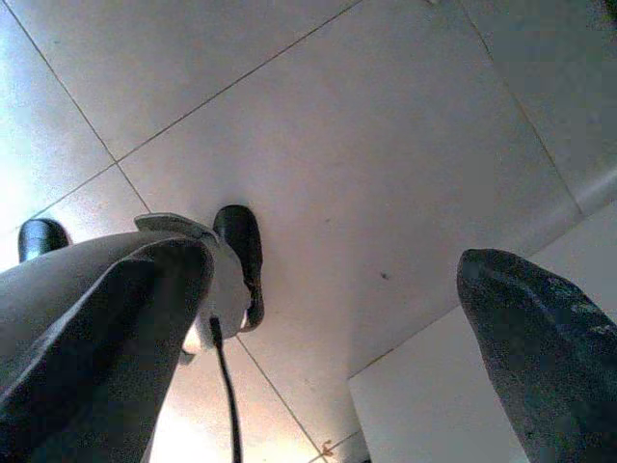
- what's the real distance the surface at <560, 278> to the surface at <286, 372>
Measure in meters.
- 0.638 m.
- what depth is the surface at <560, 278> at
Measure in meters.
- 0.073 m.
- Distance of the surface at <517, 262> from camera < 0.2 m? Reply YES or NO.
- YES.
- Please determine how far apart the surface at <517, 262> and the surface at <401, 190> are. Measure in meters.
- 0.562 m.
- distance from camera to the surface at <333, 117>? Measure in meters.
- 0.605 m.
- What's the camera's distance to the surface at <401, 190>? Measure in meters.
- 0.630 m.
